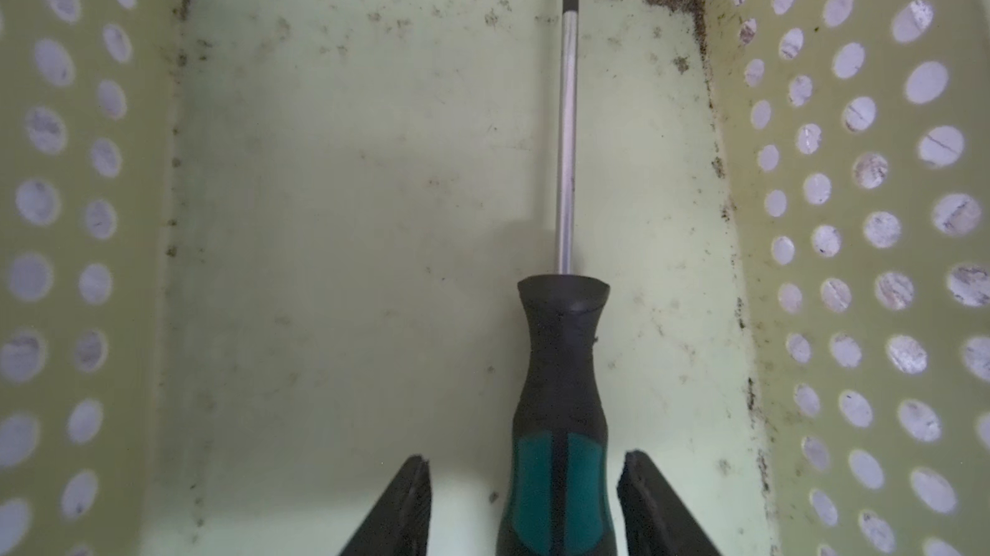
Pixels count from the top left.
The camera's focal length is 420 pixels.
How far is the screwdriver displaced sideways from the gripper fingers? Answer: About 6 mm right, I think.
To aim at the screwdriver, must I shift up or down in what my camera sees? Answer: Shift down.
